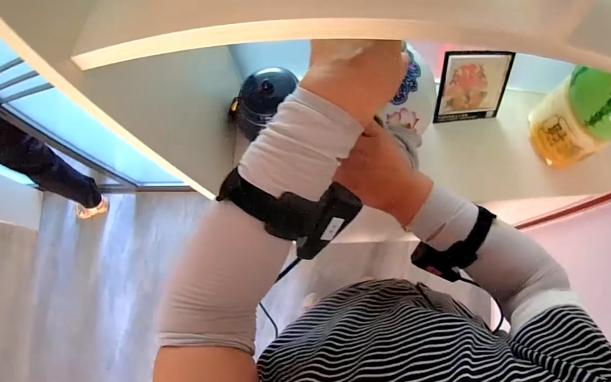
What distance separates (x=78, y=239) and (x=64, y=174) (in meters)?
0.514

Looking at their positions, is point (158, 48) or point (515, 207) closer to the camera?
point (158, 48)

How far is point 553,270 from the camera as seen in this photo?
27.7 centimetres

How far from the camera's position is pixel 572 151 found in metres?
0.431

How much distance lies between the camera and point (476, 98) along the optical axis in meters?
0.512

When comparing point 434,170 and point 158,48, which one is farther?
point 434,170

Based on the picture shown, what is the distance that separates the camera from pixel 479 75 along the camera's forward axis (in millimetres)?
474

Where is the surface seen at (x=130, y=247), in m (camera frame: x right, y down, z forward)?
(-0.852, 0.279, 1.397)

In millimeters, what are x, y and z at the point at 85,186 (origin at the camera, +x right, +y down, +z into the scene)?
(-1110, -13, 1353)

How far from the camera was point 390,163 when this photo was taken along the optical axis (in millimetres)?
349

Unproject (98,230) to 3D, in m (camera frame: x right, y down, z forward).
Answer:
(-1.142, 0.225, 1.513)

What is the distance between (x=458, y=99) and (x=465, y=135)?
0.078 meters

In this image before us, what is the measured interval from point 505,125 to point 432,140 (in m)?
0.170

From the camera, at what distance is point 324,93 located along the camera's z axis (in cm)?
22.6

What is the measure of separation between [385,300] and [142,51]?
0.359 m

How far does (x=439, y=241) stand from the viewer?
35.0 centimetres

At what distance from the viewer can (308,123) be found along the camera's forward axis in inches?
8.65

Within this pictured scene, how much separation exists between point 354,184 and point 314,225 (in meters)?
0.105

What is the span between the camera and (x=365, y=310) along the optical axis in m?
0.349

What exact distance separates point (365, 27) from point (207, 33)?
93 mm
